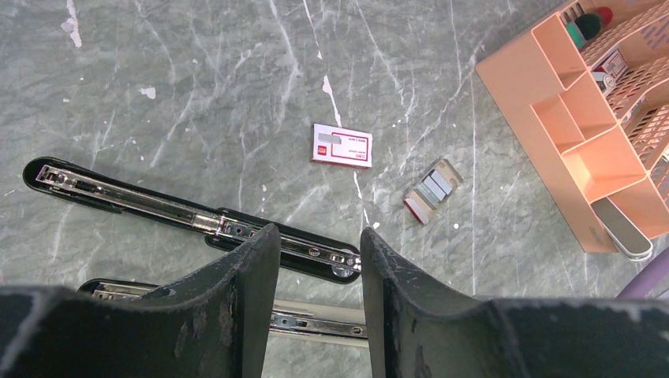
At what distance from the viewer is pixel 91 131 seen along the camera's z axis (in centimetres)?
28.7

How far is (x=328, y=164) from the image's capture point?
0.365 m

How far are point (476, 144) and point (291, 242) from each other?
28.4 centimetres

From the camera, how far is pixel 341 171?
14.61 inches

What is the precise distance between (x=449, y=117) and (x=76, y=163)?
1.328 feet

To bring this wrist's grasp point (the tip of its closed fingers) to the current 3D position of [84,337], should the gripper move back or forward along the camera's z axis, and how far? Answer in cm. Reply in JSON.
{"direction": "back", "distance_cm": 11.3}

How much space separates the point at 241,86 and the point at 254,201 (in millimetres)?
118

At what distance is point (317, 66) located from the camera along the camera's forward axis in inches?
14.92

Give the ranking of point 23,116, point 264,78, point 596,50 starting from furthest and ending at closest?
point 596,50 > point 264,78 > point 23,116

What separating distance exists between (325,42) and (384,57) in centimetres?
7.8

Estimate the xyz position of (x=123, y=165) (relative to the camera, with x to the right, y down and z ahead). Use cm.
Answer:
(-18.2, -2.2, 29.2)

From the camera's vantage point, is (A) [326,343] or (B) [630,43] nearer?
(A) [326,343]

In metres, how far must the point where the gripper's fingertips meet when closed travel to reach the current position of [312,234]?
0.198

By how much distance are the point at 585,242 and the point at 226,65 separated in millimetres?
541

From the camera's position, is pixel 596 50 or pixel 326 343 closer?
pixel 326 343

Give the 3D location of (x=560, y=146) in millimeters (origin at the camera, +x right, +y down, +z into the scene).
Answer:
(308, -60, 459)

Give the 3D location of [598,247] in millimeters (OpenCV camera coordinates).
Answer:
(379, 81, 482)

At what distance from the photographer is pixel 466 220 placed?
0.427 metres

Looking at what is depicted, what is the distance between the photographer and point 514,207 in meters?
0.462

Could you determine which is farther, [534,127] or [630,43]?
[630,43]

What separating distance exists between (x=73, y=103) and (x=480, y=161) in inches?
17.62

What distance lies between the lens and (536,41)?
39.4cm

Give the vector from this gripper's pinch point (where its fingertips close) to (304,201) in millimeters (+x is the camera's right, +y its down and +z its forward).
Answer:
(-24, -7, 200)

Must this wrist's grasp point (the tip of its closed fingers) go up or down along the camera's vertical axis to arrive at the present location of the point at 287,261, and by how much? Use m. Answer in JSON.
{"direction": "down", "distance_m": 0.051}

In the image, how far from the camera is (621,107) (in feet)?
1.570

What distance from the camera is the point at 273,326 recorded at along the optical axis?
0.313 meters

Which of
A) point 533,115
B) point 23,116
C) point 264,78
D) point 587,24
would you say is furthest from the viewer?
point 587,24
